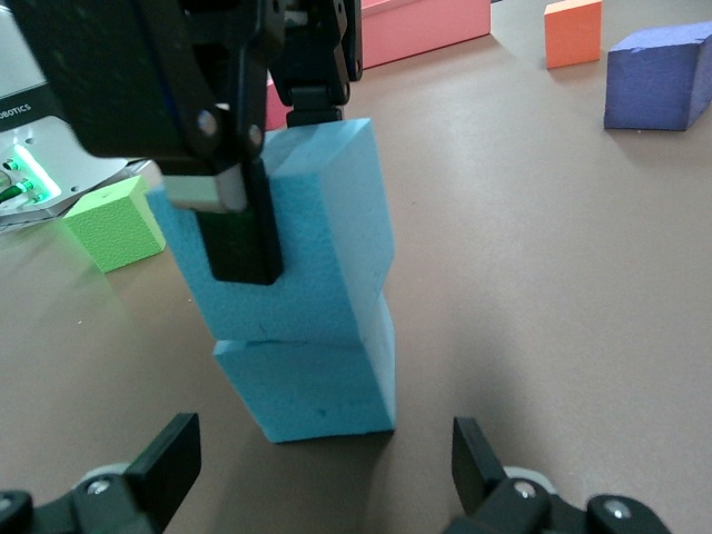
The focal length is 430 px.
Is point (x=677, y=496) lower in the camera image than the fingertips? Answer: yes
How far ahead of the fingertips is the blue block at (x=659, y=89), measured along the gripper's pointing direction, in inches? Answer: 6.8
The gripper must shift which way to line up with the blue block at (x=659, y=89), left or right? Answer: right
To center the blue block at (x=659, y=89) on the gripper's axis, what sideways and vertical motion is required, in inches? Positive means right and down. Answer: [9.3, -6.9]
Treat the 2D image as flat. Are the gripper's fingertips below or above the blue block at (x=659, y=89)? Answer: below
